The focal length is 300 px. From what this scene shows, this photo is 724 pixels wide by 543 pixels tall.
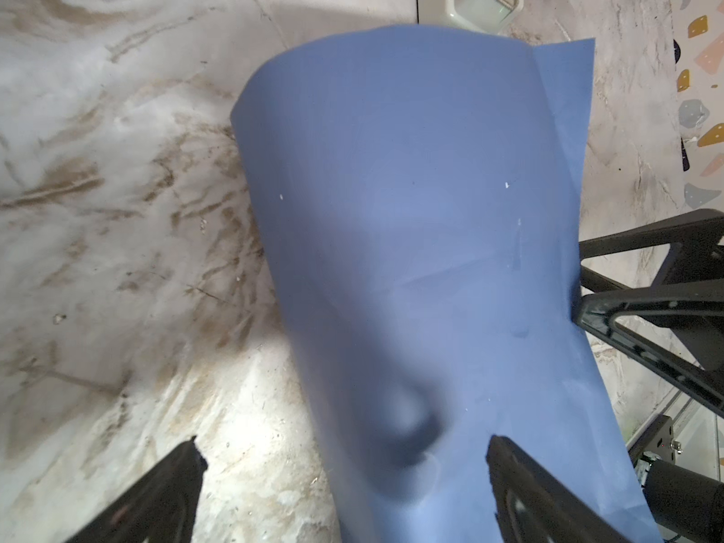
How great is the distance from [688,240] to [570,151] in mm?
97

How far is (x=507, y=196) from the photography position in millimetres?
126

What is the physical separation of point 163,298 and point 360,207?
0.321 ft

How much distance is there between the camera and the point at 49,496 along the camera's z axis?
4.22 inches

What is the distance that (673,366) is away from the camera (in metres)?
0.14

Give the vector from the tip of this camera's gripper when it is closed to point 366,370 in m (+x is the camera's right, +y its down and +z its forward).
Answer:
(0.007, -0.023, 0.012)

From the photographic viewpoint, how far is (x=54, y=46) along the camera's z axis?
115 mm

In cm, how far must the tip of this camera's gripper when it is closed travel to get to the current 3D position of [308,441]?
8.2

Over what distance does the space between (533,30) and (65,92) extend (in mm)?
335

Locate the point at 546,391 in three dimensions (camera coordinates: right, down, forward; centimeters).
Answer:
(8.4, 5.1, 14.1)

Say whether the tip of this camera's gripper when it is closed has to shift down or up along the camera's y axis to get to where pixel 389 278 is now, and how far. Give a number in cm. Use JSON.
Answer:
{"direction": "up", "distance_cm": 5.3}

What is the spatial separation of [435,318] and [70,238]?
0.473 ft

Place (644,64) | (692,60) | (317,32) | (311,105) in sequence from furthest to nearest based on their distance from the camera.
(692,60), (644,64), (317,32), (311,105)

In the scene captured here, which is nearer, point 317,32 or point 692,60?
point 317,32

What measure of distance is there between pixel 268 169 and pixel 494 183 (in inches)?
3.38

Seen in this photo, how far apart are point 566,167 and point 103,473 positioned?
0.24 m

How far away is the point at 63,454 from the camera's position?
110mm

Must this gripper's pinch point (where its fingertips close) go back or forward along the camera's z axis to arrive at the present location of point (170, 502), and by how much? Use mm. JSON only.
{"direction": "back", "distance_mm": 19}

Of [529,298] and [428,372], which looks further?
[529,298]

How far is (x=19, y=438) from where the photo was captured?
0.10 m

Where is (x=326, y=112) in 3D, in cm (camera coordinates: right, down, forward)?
(-1.1, -4.7, 9.8)

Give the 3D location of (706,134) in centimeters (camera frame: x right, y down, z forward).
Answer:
(51.2, -19.1, 49.6)

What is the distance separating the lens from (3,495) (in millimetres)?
101

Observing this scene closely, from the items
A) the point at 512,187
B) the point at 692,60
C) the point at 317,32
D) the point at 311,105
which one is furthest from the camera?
the point at 692,60

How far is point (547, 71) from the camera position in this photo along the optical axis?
13.6 centimetres

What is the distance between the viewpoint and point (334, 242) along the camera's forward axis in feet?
0.33

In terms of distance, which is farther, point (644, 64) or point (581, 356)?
point (644, 64)
